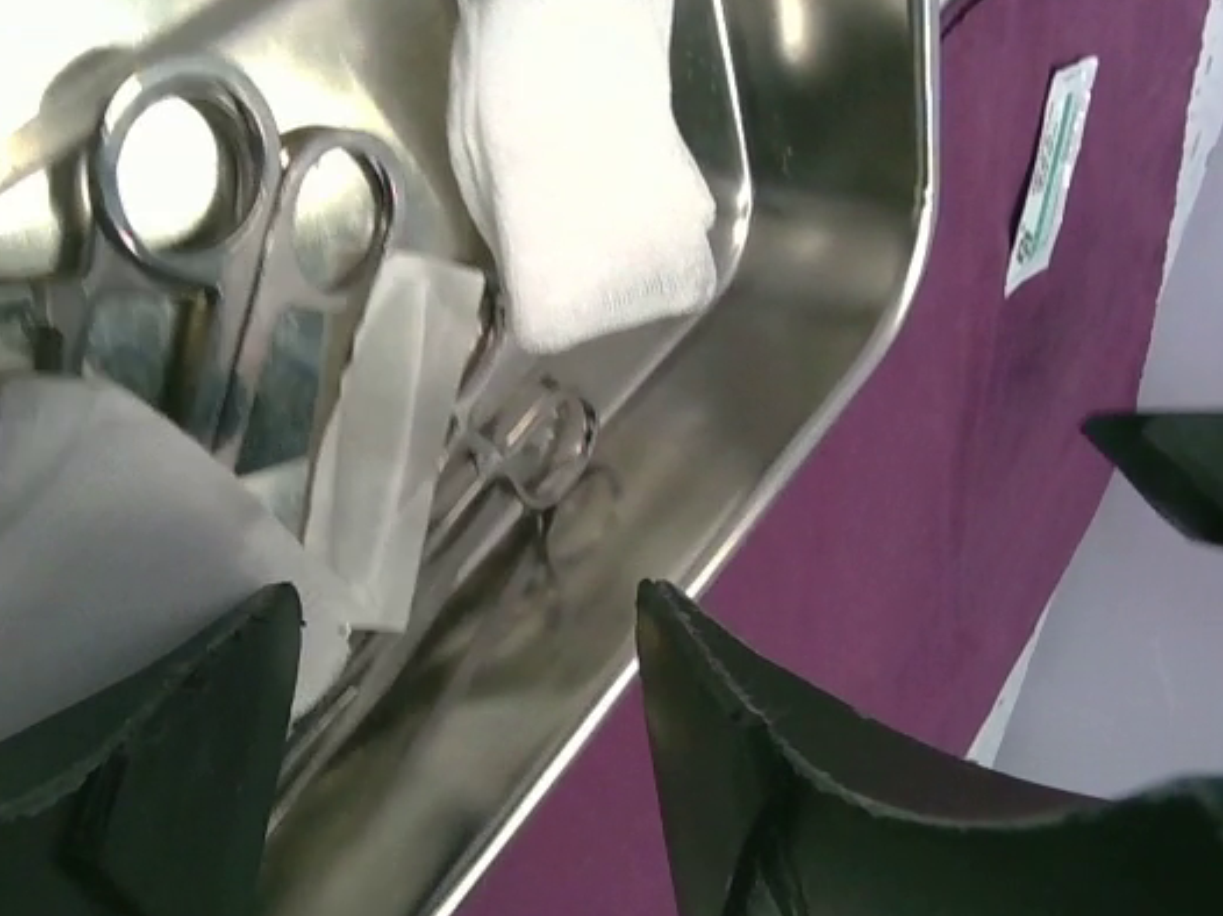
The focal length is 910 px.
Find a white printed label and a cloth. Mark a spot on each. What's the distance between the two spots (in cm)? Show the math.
White printed label: pixel (1070, 91), depth: about 37.0 cm
Cloth: pixel (589, 201), depth: about 17.3 cm
Gap in the image plane: about 23.6 cm
Depth gap = 37.0 - 17.3 = 19.7 cm
Total distance = sqrt(gap in the image plane^2 + depth gap^2) = sqrt(23.6^2 + 19.7^2) = 30.7 cm
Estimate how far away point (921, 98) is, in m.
0.194
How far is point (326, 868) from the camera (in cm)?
16.0
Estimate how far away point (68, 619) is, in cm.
12.0
